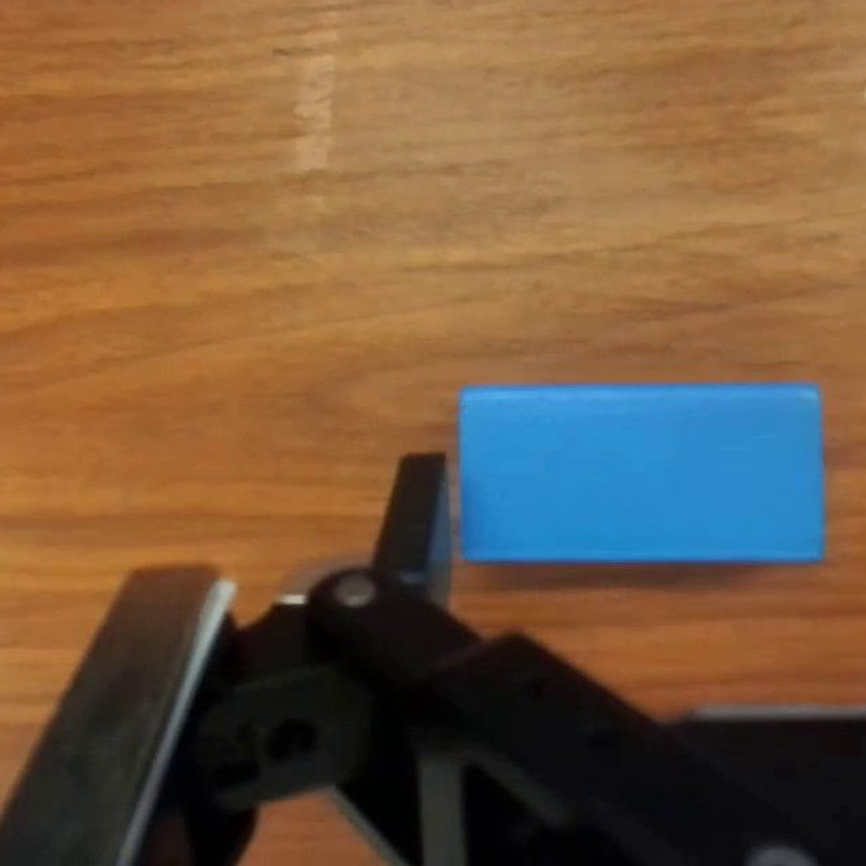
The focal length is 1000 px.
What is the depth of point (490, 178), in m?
0.197
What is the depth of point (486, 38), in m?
0.198
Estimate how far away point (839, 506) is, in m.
0.191
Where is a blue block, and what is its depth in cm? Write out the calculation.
Location: (643, 472)
Edges: (641, 385), (641, 562)
Size in pixels = 562 - 385 = 177 px
Physical size: about 3.0 cm
Distance from the camera = focal length * physical size / size in pixels = 1000 * 3.0 / 177 = 16.9 cm
